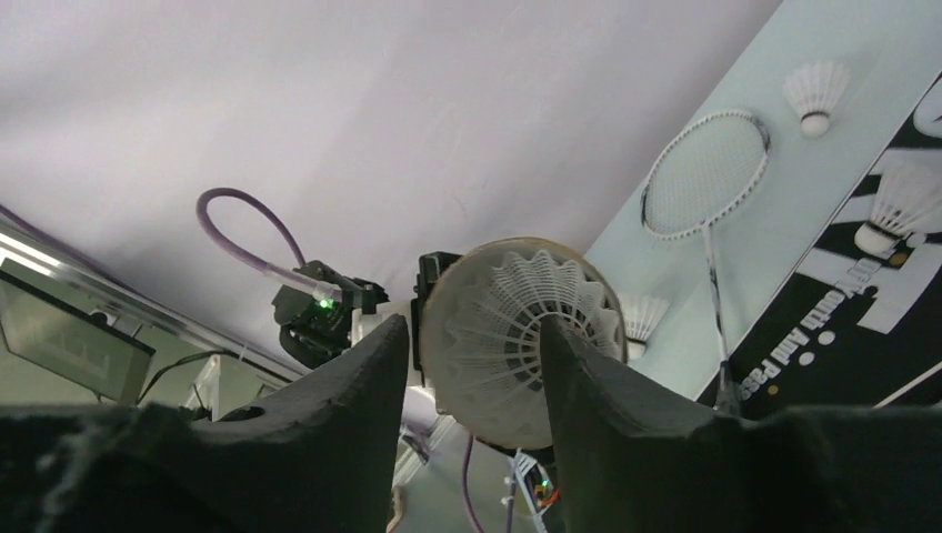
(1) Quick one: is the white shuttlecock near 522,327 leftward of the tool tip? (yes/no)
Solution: no
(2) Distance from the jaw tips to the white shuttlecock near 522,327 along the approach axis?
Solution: approx. 1.1 centimetres
